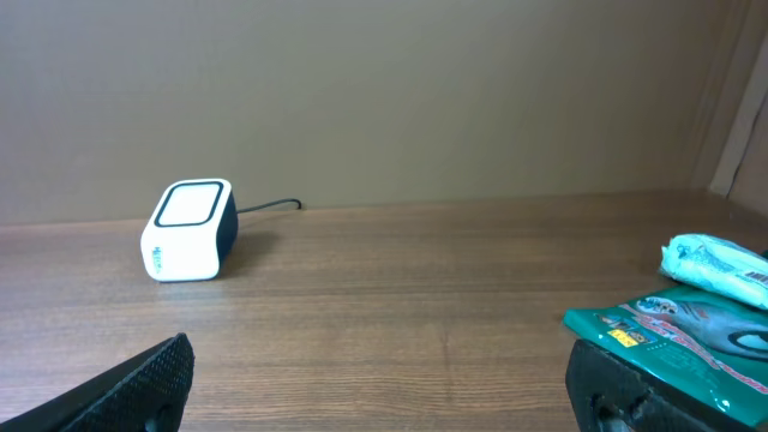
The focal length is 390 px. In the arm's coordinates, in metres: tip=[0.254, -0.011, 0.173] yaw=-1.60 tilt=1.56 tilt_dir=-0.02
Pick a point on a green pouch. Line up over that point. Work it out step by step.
Green pouch: pixel (690, 337)
Going straight down, the gripper lands: below the picture
Error right in the picture ≈ 0.257 m
Error up in the picture ≈ 0.186 m
Picture right, in the arm's axes = (cos(yaw), sin(yaw)) = (cos(-1.60), sin(-1.60)) = (-0.029, -1.000)
Picture up, in the arm's axes = (-sin(yaw), cos(yaw)) = (1.000, -0.029)
Move = error right × picture right + error up × picture up = 0.257 × (-0.029, -1.000) + 0.186 × (1.000, -0.029) = (0.179, -0.262) m
Goal = tip + move = (0.254, -0.011) + (0.179, -0.262) = (0.433, -0.273) m
Distance to move = √(0.179² + (-0.262)²) = 0.317 m
Lined up before moving (within 0.02 m)? 0.317 ≥ 0.02, so no
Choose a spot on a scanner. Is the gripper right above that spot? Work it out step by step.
Scanner: pixel (190, 229)
Going straight down, the gripper lands: below the picture
Error right in the picture ≈ -0.232 m
Error up in the picture ≈ 0.327 m
Picture right, in the arm's axes = (cos(yaw), sin(yaw)) = (cos(-1.60), sin(-1.60)) = (-0.029, -1.000)
Picture up, in the arm's axes = (-sin(yaw), cos(yaw)) = (1.000, -0.029)
Move = error right × picture right + error up × picture up = -0.232 × (-0.029, -1.000) + 0.327 × (1.000, -0.029) = (0.334, 0.223) m
Goal = tip + move = (0.254, -0.011) + (0.334, 0.223) = (0.588, 0.212) m
Distance to move = √(0.334² + 0.223²) = 0.402 m
Lined up (within 0.02 m)? 0.402 ≥ 0.02, so no
